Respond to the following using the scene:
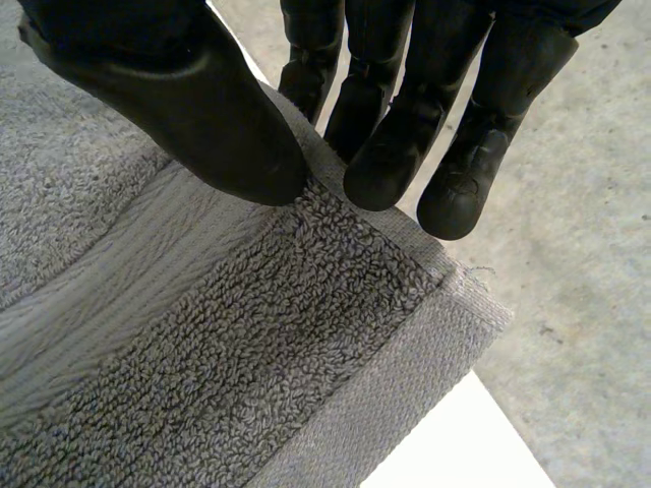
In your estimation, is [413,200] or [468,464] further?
[413,200]

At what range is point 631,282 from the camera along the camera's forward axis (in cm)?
44.3

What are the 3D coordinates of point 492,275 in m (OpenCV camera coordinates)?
(0.220, 0.044, 0.514)

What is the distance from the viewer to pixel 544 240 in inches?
18.98

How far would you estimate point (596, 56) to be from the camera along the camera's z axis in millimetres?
445

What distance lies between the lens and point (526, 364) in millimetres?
500

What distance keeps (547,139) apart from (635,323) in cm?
23.0

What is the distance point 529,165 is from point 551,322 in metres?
0.194

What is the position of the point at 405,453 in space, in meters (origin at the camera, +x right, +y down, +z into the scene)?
(0.065, 0.165, 0.308)

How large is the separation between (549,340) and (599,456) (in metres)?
0.143

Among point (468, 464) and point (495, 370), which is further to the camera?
point (495, 370)

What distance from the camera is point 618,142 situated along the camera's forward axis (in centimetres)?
44.0

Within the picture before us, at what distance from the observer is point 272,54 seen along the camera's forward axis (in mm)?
656

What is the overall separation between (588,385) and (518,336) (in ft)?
0.298

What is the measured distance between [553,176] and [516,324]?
0.617 feet

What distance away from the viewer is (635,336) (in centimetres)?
44.3

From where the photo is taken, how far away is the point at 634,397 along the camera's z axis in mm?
448

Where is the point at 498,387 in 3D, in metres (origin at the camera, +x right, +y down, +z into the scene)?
(0.230, 0.192, 0.518)

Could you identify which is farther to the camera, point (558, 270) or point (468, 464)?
point (558, 270)

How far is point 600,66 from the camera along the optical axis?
444 mm

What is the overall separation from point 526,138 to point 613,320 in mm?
234
